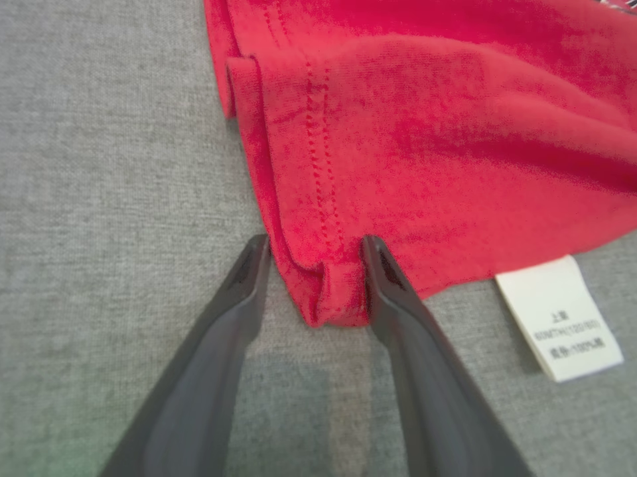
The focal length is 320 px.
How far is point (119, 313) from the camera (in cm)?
7.6
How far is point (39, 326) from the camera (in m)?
0.072
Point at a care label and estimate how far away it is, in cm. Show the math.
Position in the image: (561, 317)
Opposite edges: (533, 267), (588, 374)
Size in the image = √((588 − 533)² + (374 − 267)²) = 120 px
Actual size ≈ 3.3 cm
Distance from the camera = focal length × actual size ÷ size in the image = 320 × 3.3 ÷ 120 = 8.8 cm
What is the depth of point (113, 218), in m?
0.083
